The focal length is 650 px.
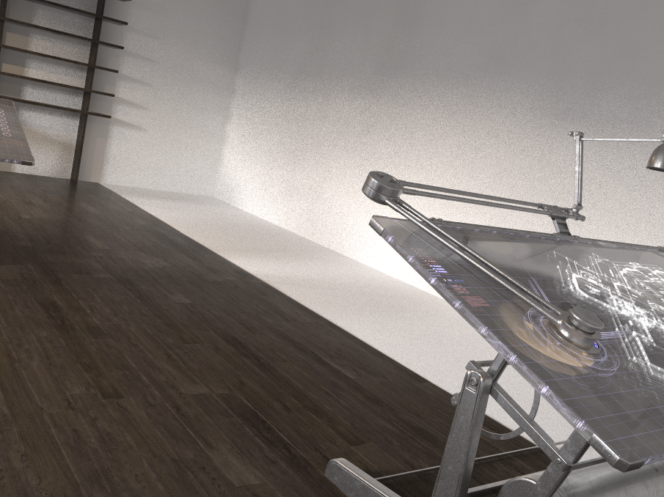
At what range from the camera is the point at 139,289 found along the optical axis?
3.81m

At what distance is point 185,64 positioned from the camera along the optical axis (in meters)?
7.97

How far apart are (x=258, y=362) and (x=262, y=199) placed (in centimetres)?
474

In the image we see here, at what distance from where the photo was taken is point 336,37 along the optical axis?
670 centimetres

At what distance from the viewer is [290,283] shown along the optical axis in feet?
15.7

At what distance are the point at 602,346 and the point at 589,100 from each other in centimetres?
317

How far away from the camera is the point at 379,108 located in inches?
240

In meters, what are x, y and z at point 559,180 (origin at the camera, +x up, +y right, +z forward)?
(0.48, 1.59, 4.56)

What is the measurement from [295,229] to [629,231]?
371 cm

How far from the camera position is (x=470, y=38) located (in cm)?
527

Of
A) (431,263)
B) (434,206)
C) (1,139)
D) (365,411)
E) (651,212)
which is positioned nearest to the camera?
(431,263)

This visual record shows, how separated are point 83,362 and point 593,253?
2.05 m

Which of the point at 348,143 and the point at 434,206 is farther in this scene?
the point at 348,143

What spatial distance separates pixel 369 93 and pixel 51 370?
14.6ft

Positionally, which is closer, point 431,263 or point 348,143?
point 431,263

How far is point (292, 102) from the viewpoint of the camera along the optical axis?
287 inches

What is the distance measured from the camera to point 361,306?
179 inches

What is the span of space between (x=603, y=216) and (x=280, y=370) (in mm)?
2497

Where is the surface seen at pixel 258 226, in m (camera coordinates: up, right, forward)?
(0.23, -0.79, 6.99)

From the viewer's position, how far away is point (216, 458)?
85.2 inches

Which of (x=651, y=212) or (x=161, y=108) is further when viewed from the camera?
(x=161, y=108)

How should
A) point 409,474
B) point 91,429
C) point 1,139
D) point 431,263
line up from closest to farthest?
point 431,263
point 91,429
point 409,474
point 1,139

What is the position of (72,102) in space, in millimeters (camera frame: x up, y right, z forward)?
(1675, -2974, 7304)
